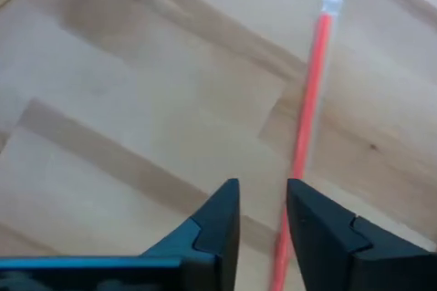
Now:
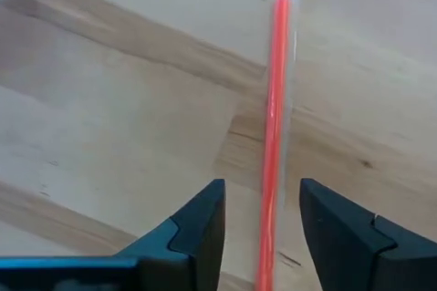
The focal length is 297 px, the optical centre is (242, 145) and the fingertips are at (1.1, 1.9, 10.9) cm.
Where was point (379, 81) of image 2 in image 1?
[388, 86]
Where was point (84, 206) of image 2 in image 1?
[150, 154]
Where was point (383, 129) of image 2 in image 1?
[388, 122]
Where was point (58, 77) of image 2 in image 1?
[147, 49]
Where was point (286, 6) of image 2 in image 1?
[328, 22]
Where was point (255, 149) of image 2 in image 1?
[292, 125]
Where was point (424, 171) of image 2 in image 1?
[415, 159]
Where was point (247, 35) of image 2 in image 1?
[296, 37]
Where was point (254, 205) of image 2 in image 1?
[284, 174]
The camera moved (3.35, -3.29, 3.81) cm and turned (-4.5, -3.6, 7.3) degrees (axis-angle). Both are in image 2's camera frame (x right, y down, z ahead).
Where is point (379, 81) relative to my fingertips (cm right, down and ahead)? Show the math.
Match in image 1: (388, 86)
Lens distortion: small
Without the rotation = (388, 86) rotated by (4.5, 3.6, -7.3) degrees = (405, 38)
Parallax in y = 38 - 81 = -43 px
Pixels from centre = 38 - 145 = -107 px
Depth = (focal length * move down - pixels from centre * move ahead) / parallax = (297 * (-3.29) - (-107) * 3.81) / (-43) = (-977.13 - (-407.67)) / (-43) = -569.46 / (-43) = 13.2 cm
Right of the camera = (x - centre x) * depth / focal length = (379 - 242) * 13.2 / 297 = 6.1 cm
Down from the camera = (y - centre y) * depth / focal length = (81 - 145) * 13.2 / 297 = -2.8 cm
Offset = (right, down, depth) - fingertips = (6.1, -2.8, 13.2) - (1.1, 1.9, 10.9) = (5.0, -4.7, 2.3) cm
Would closing now pinch that exact spot? no
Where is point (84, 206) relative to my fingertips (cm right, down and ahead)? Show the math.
Match in image 1: (150, 154)
Lens distortion: small
Without the rotation = (150, 154) rotated by (4.5, 3.6, -7.3) degrees = (170, 141)
Parallax in x = 170 - 84 = 86 px
Pixels from centre = 170 - 242 = -72 px
Depth = (focal length * move right - pixels from centre * move ahead) / parallax = (297 * 3.35 - (-72) * 3.81) / 86 = (994.95 - (-274.32)) / 86 = 1269.27 / 86 = 14.8 cm
Right of the camera = (x - centre x) * depth / focal length = (84 - 242) * 14.8 / 297 = -7.9 cm
Down from the camera = (y - centre y) * depth / focal length = (206 - 145) * 14.8 / 297 = 3.0 cm
Offset = (right, down, depth) - fingertips = (-7.9, 3.0, 14.8) - (1.1, 1.9, 10.9) = (-9.0, 1.1, 3.9) cm
Would closing now pinch that exact spot? no
